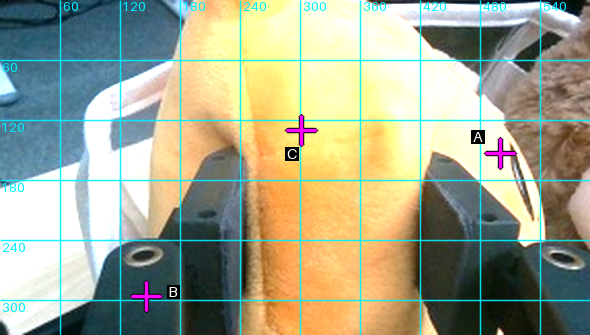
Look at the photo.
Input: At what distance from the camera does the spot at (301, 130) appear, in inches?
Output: 3.5
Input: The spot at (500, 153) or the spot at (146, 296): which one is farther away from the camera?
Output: spot at (500, 153)
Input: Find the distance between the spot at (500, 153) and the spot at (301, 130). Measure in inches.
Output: 3.0
